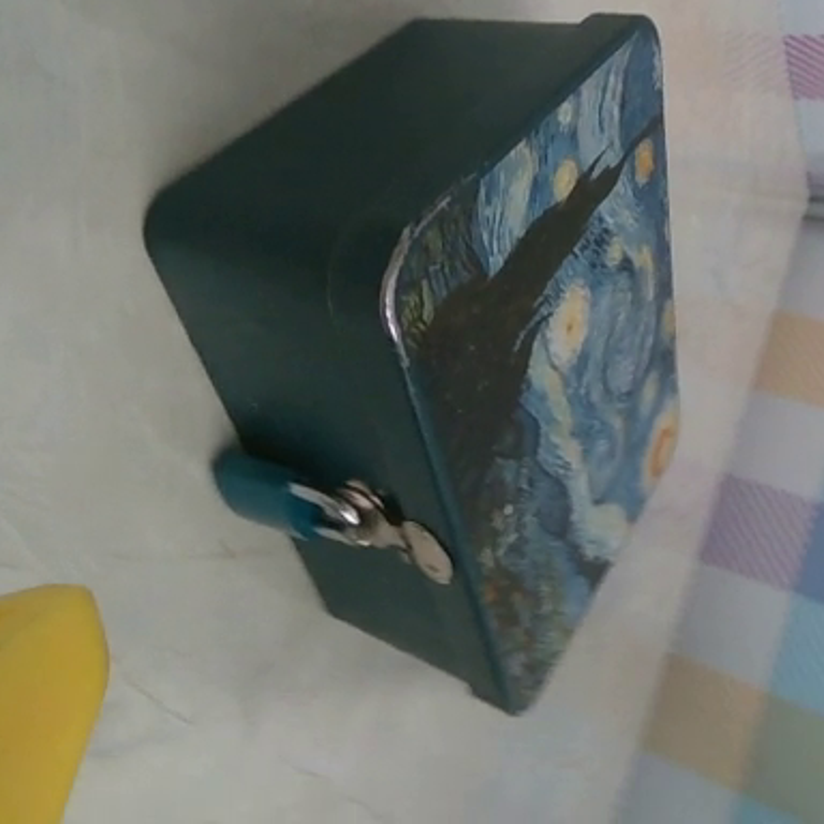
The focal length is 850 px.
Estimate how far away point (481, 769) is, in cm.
42.4
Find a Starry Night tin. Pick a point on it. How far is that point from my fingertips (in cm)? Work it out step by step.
Where the fingertips would meet: pixel (492, 630), depth ≈ 9.3 cm
Starry Night tin: pixel (419, 277), depth ≈ 15.9 cm
Ahead = object depth − fingertip depth = 15.9 − 9.3 = 6.6 cm
Right of the fingertips ≈ -1.3 cm
Down from the fingertips ≈ -4.2 cm
Distance = √(ahead² + right² + down²) = √(6.6² + (-1.3)² + (-4.2)²) = 7.9 cm
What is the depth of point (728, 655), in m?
0.760
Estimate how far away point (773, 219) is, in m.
0.719
